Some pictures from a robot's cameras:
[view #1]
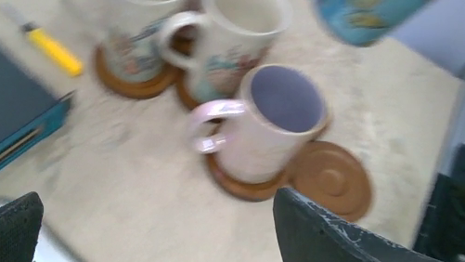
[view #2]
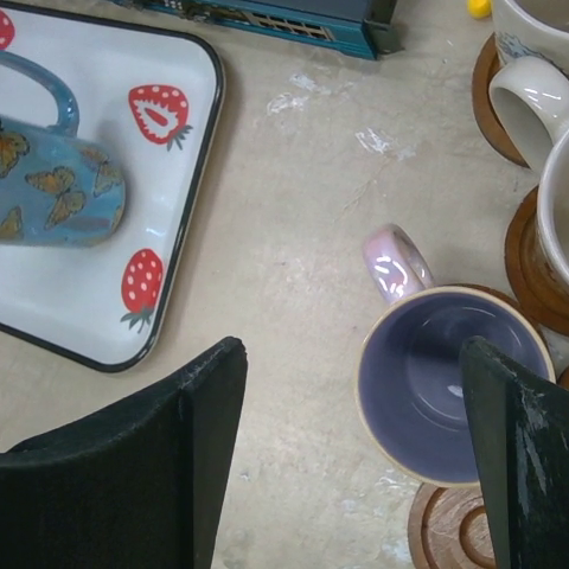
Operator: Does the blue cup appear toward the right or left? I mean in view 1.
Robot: right
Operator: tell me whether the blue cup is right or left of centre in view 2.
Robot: left
